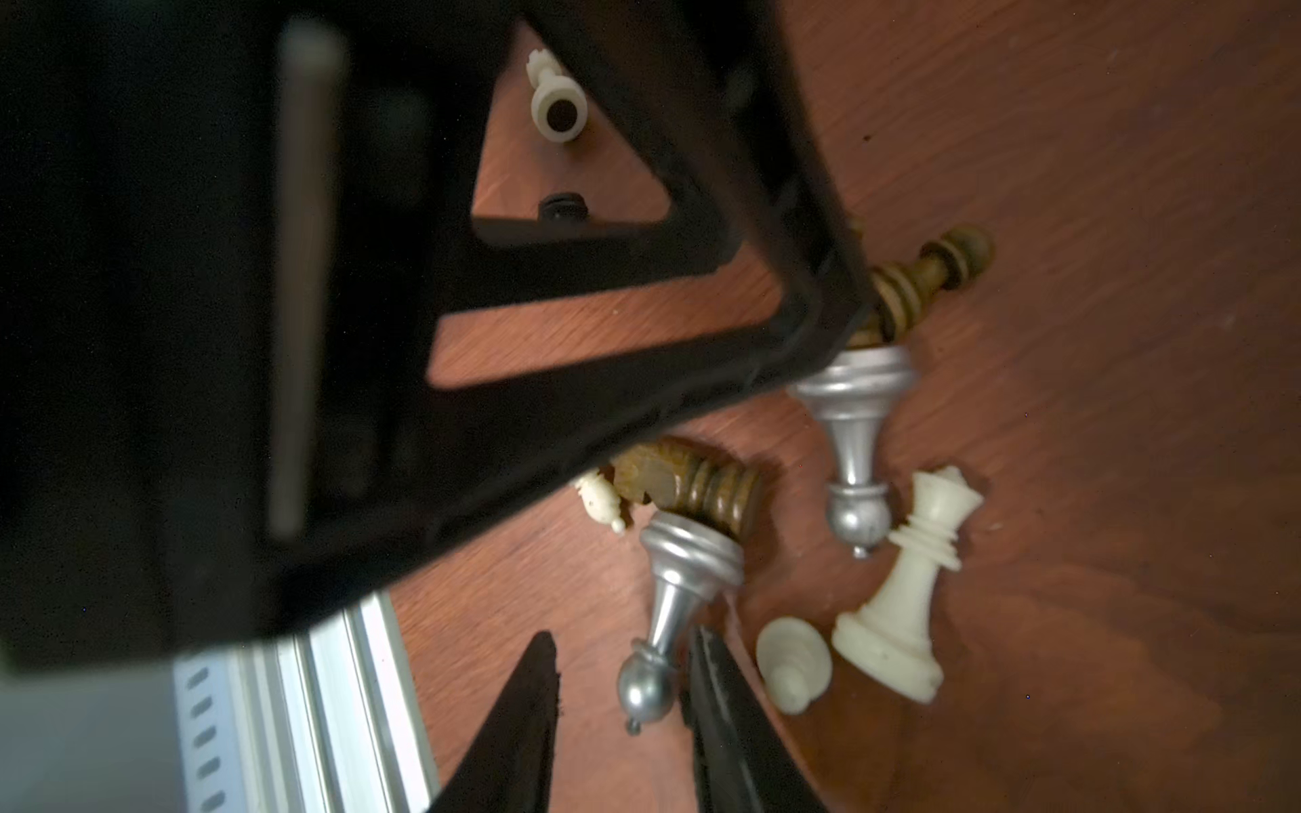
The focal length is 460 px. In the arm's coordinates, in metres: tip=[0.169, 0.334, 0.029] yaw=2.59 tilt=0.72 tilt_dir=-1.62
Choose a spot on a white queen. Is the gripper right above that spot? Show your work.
White queen: pixel (908, 599)
Going straight down, the gripper lands at: (647, 650)
Error right in the image ≈ 0.052 m
Error up in the image ≈ 0.014 m
Image right, in the arm's axes = (cos(yaw), sin(yaw)) = (cos(2.59), sin(2.59)) = (-0.852, 0.524)
Image up, in the arm's axes = (-sin(yaw), cos(yaw)) = (-0.524, -0.852)
Move = error right · image right + error up · image up = 0.052 · (-0.852, 0.524) + 0.014 · (-0.524, -0.852) = (-0.052, 0.015) m
Goal = tip + move = (0.169, 0.334) + (-0.052, 0.015) = (0.117, 0.349) m
Distance to move = √((-0.052)² + 0.015²) = 0.054 m
Lined up (within 0.02 m)? 0.054 ≥ 0.02, so no
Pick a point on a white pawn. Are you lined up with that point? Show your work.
White pawn: pixel (796, 661)
Going straight down, the gripper lands at: (647, 650)
Error right in the image ≈ 0.030 m
Error up in the image ≈ -0.003 m
Image right, in the arm's axes = (cos(yaw), sin(yaw)) = (cos(2.59), sin(2.59)) = (-0.852, 0.524)
Image up, in the arm's axes = (-sin(yaw), cos(yaw)) = (-0.524, -0.852)
Move = error right · image right + error up · image up = 0.030 · (-0.852, 0.524) + (-0.003) · (-0.524, -0.852) = (-0.024, 0.018) m
Goal = tip + move = (0.169, 0.334) + (-0.024, 0.018) = (0.145, 0.352) m
Distance to move = √((-0.024)² + 0.018²) = 0.030 m
Lined up (within 0.02 m)? 0.030 ≥ 0.02, so no
